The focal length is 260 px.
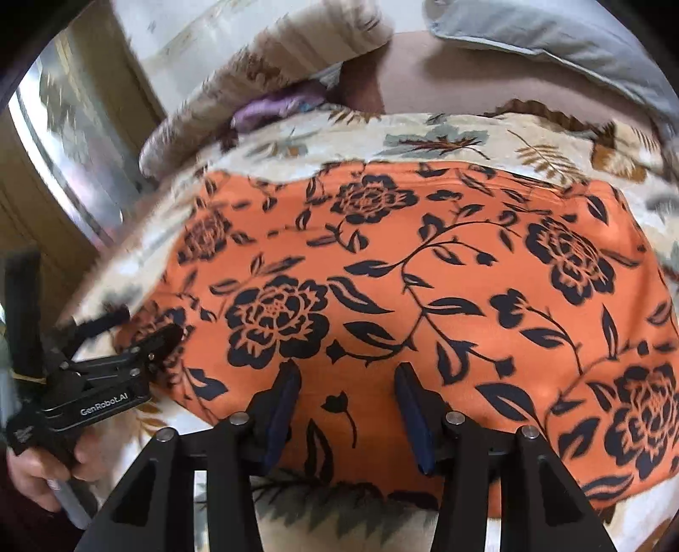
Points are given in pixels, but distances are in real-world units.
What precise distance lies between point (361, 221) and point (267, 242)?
0.268 feet

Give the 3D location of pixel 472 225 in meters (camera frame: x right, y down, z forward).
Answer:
(0.091, -0.053, 0.164)

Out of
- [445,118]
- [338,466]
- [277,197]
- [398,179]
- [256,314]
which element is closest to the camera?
[338,466]

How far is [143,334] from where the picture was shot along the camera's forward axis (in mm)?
177

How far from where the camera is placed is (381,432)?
0.105m

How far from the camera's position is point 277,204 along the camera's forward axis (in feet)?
0.841

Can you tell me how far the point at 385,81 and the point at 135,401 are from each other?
0.574m

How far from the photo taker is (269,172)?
0.353 metres

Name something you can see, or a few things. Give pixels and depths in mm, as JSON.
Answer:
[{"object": "orange floral garment", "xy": [425, 272], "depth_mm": 157}]

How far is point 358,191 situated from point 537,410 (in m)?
0.220

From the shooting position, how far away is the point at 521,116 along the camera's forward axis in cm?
28.1

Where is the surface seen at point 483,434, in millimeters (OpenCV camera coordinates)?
(44, 42, 65)

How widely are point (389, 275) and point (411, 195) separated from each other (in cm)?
8.8

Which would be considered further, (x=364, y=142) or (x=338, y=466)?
(x=364, y=142)

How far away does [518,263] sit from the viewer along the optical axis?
0.457 feet

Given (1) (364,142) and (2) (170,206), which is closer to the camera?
(1) (364,142)

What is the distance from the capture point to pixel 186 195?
1.373 ft

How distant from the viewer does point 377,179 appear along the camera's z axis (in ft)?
0.745
